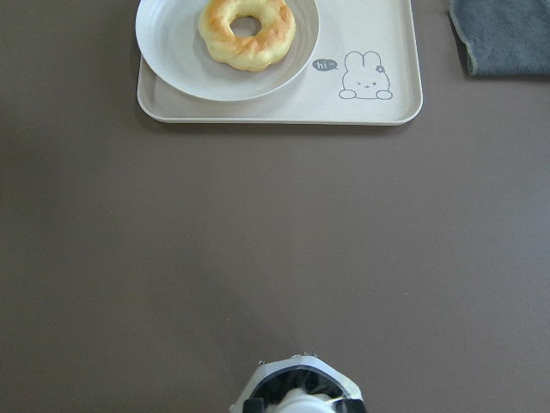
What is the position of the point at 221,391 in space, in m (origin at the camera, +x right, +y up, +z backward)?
(-0.048, -0.161, -0.354)

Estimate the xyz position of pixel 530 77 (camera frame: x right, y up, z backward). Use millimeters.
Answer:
(296, 152, -461)

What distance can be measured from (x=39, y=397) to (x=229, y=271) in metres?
0.20

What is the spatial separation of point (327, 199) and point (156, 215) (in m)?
0.17

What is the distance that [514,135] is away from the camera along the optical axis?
0.44m

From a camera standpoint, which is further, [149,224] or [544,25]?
[544,25]

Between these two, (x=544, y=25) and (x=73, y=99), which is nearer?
(x=73, y=99)

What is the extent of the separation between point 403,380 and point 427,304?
0.07m

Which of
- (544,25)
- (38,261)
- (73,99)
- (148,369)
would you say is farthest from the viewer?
(544,25)

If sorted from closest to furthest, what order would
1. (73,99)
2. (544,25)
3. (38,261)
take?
(38,261) → (73,99) → (544,25)

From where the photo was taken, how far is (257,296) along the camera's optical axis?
14.94 inches

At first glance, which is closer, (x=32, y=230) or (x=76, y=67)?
(x=32, y=230)

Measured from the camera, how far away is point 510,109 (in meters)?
0.45

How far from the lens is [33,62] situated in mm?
445

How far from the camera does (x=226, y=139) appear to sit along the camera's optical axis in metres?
0.42

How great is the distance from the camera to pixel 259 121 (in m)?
0.42

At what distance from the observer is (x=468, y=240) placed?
40.2cm

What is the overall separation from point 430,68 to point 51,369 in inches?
19.56

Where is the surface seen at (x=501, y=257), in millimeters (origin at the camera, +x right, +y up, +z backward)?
(225, -49, -398)

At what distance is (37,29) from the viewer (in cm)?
45.7

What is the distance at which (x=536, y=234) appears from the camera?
16.00 inches

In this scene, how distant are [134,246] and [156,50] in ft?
0.71

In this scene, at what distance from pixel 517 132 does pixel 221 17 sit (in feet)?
1.14
